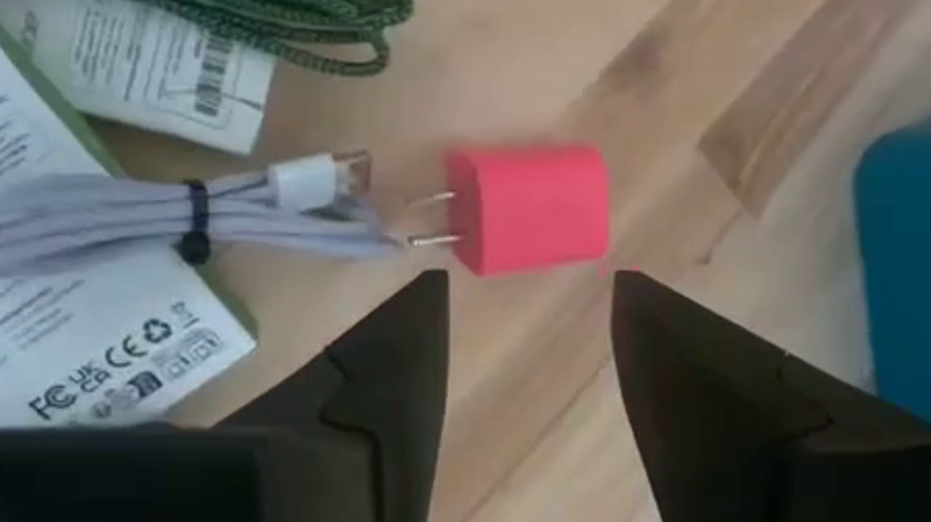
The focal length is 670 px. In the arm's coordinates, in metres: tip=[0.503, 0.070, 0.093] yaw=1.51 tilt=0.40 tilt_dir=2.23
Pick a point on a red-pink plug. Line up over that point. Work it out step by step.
Red-pink plug: pixel (525, 207)
Where the gripper would land: (403, 208)
Error right in the image ≈ 0.026 m
Error up in the image ≈ 0.005 m
Image right, in the arm's axes = (cos(yaw), sin(yaw)) = (cos(1.51), sin(1.51)) = (0.061, 0.998)
Image up, in the arm's axes = (-sin(yaw), cos(yaw)) = (-0.998, 0.061)
Move = error right · image right + error up · image up = 0.026 · (0.061, 0.998) + 0.005 · (-0.998, 0.061) = (-0.003, 0.026) m
Target = tip + move = (0.503, 0.070) + (-0.003, 0.026) = (0.500, 0.096) m
Distance to move = √((-0.003)² + 0.026²) = 0.026 m
Lined up already (within 0.02 m)? 0.026 ≥ 0.02, so no
